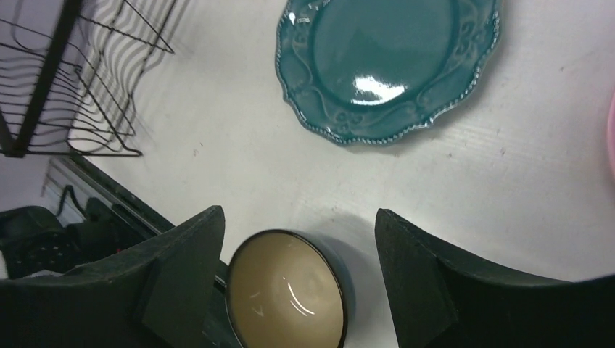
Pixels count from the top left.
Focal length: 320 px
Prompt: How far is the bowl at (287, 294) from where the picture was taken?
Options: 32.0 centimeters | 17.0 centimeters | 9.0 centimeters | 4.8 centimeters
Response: 32.0 centimeters

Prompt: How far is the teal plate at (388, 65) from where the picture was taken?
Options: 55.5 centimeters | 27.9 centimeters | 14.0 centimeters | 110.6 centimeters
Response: 27.9 centimeters

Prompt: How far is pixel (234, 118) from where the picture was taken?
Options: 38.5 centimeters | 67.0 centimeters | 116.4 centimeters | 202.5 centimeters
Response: 38.5 centimeters

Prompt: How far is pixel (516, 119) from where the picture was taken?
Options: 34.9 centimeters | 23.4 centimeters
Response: 23.4 centimeters

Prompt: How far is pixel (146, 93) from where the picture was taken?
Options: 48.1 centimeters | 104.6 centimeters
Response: 48.1 centimeters

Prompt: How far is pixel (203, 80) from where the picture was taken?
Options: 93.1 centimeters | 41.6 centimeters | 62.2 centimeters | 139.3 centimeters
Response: 41.6 centimeters

